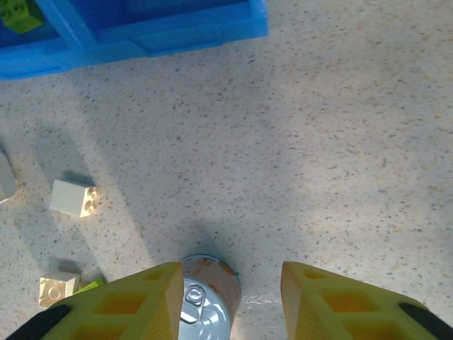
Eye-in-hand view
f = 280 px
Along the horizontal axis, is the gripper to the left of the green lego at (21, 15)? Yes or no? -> No
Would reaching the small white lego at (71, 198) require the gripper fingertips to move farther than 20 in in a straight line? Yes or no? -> No
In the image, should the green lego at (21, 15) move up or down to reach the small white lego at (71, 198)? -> down
